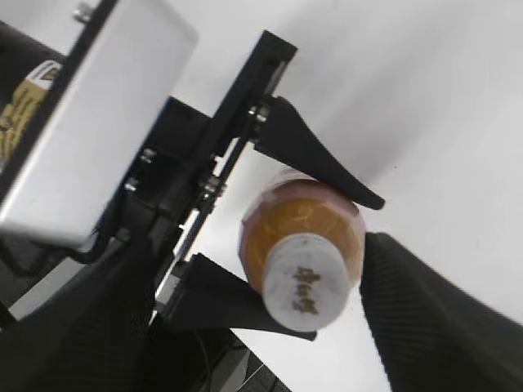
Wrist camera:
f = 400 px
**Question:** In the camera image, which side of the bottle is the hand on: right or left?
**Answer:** left

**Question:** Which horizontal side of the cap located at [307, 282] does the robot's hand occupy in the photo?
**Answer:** left

